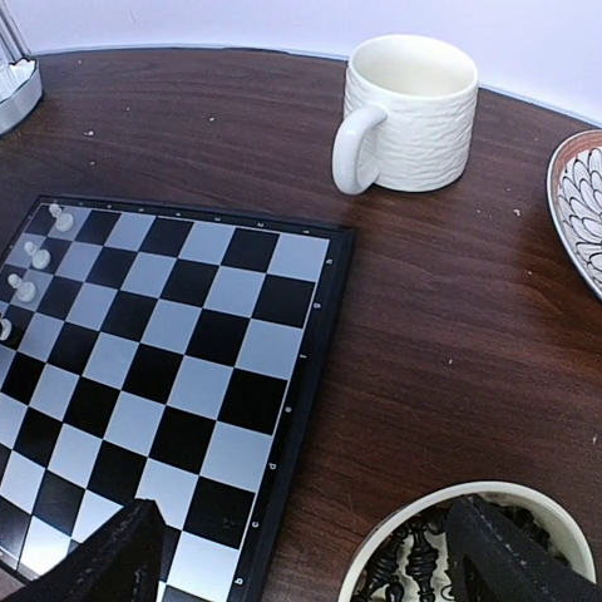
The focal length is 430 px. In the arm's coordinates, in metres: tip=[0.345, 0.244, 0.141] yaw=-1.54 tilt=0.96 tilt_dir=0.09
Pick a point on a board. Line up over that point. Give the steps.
Board: at (157, 379)
Spot straight below the gripper: (330, 526)
Offset right in the image: about -0.096 m
Offset up in the image: about 0.081 m
Image right, in the arm's axes = (cos(yaw), sin(yaw)) = (cos(-1.54), sin(-1.54)) = (0.031, -1.000)
Image up, in the arm's axes = (-sin(yaw), cos(yaw)) = (1.000, 0.031)
Move = offset right * image right + offset up * image up = -0.096 * (0.031, -1.000) + 0.081 * (1.000, 0.031) = (0.078, 0.099) m
Goal = tip + move = (0.345, 0.244) + (0.078, 0.099) = (0.423, 0.343) m
Distance to move = sqrt(0.078^2 + 0.099^2) = 0.126 m
Lined up to begin with (within 0.02 m)? 0.126 >= 0.02, so no
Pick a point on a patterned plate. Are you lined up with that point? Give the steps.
Patterned plate: at (591, 168)
Spot straight below the gripper: (330, 526)
Offset right in the image: about 0.233 m
Offset up in the image: about 0.233 m
Image right, in the arm's axes = (cos(yaw), sin(yaw)) = (cos(-1.54), sin(-1.54)) = (0.031, -1.000)
Image up, in the arm's axes = (-sin(yaw), cos(yaw)) = (1.000, 0.031)
Move = offset right * image right + offset up * image up = 0.233 * (0.031, -1.000) + 0.233 * (1.000, 0.031) = (0.240, -0.226) m
Goal = tip + move = (0.345, 0.244) + (0.240, -0.226) = (0.585, 0.018) m
Distance to move = sqrt(0.240^2 + (-0.226)^2) = 0.330 m
Lined up (within 0.02 m)? 0.330 >= 0.02, so no
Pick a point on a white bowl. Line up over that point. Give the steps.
White bowl: at (566, 536)
Spot straight below the gripper: (330, 526)
Offset right in the image: about 0.117 m
Offset up in the image: about -0.022 m
Image right, in the arm's axes = (cos(yaw), sin(yaw)) = (cos(-1.54), sin(-1.54)) = (0.031, -1.000)
Image up, in the arm's axes = (-sin(yaw), cos(yaw)) = (1.000, 0.031)
Move = offset right * image right + offset up * image up = 0.117 * (0.031, -1.000) + (-0.022) * (1.000, 0.031) = (-0.018, -0.118) m
Goal = tip + move = (0.345, 0.244) + (-0.018, -0.118) = (0.327, 0.126) m
Distance to move = sqrt((-0.018)^2 + (-0.118)^2) = 0.119 m
Lined up to begin with (within 0.02 m)? 0.119 >= 0.02, so no
